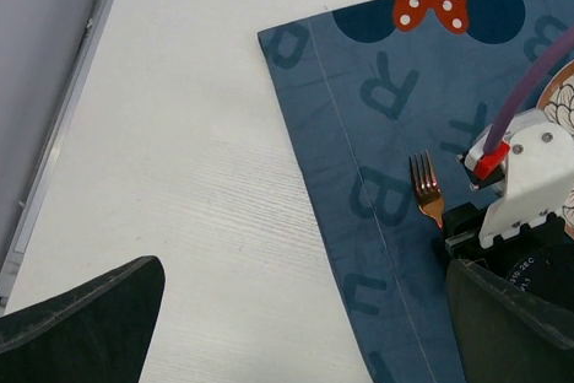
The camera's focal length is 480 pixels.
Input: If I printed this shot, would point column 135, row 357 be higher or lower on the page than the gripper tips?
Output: Lower.
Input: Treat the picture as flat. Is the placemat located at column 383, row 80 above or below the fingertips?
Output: Above.
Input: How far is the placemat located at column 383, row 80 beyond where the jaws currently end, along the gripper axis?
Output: Approximately 29.9 centimetres.
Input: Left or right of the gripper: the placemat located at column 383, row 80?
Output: Right!
